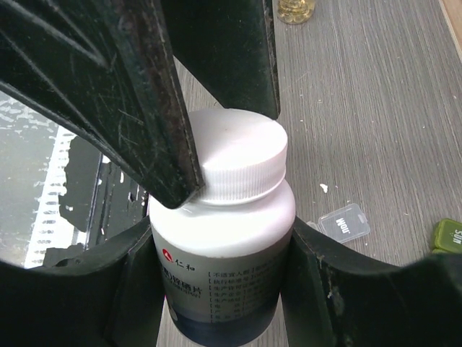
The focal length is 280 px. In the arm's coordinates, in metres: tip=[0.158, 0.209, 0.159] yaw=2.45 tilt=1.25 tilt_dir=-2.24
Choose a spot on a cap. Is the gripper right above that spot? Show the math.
Cap: pixel (241, 144)
Going straight down, the gripper lands at: (222, 210)
Gap right in the picture ≈ 0.011 m
Gap up in the picture ≈ 0.000 m
Picture right, in the arm's axes = (cos(yaw), sin(yaw)) = (cos(2.45), sin(2.45)) = (-0.770, 0.638)
Picture up, in the arm's axes = (-sin(yaw), cos(yaw)) = (-0.638, -0.770)
Move = gap right × picture right + gap up × picture up = 0.011 × (-0.770, 0.638) + 0.000 × (-0.638, -0.770) = (-0.008, 0.007) m
New position = tip + move = (0.158, 0.209) + (-0.008, 0.007) = (0.150, 0.216) m
Length of the move = √((-0.008)² + 0.007²) = 0.011 m
Lined up (within 0.02 m)? 0.011 < 0.02, so yes
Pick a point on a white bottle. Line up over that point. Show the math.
White bottle: pixel (221, 245)
Going straight down, the gripper lands at: (222, 210)
Gap right in the picture ≈ 0.005 m
Gap up in the picture ≈ -0.027 m
Picture right, in the arm's axes = (cos(yaw), sin(yaw)) = (cos(2.45), sin(2.45)) = (-0.770, 0.638)
Picture up, in the arm's axes = (-sin(yaw), cos(yaw)) = (-0.638, -0.770)
Move = gap right × picture right + gap up × picture up = 0.005 × (-0.770, 0.638) + (-0.027) × (-0.638, -0.770) = (0.013, 0.024) m
New position = tip + move = (0.158, 0.209) + (0.013, 0.024) = (0.171, 0.233) m
Length of the move = √(0.013² + 0.024²) = 0.027 m
Lined up to begin with (within 0.02 m)? 0.027 ≥ 0.02, so no
